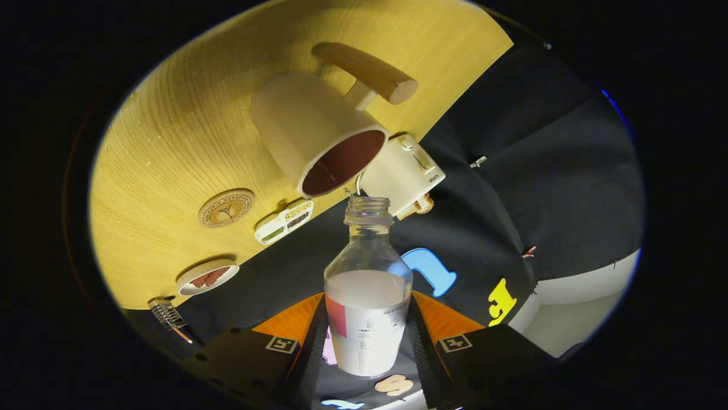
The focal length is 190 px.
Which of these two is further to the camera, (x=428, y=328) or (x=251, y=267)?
(x=251, y=267)

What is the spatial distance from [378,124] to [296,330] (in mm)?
139

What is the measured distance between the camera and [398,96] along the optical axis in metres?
0.077

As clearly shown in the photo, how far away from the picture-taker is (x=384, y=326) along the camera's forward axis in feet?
0.307

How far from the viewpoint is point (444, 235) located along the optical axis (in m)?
0.803

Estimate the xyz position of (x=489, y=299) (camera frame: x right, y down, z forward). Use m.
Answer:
(0.679, 0.580, 0.752)

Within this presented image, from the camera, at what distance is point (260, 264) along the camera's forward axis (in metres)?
0.582

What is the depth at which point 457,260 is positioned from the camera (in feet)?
2.556

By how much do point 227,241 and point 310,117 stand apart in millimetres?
291

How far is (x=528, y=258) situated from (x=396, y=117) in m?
1.378

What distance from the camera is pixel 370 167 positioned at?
45.7 centimetres

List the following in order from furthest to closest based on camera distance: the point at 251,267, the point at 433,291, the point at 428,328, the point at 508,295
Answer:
the point at 508,295 > the point at 433,291 > the point at 251,267 > the point at 428,328

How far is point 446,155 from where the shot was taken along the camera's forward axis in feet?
3.194

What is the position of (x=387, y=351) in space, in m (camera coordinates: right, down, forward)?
(0.016, 0.119, 0.096)

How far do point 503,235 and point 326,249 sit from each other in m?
0.996

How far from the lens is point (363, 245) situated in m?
0.110

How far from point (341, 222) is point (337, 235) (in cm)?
5.8

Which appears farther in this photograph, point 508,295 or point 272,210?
point 508,295

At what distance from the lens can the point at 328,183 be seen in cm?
13.8

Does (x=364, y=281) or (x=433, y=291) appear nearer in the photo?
(x=364, y=281)

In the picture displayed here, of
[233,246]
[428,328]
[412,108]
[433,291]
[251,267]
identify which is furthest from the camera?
[433,291]

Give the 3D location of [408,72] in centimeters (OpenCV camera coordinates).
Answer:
(6.5, -23.6, 22.1)

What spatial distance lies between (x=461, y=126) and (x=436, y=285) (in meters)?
0.988
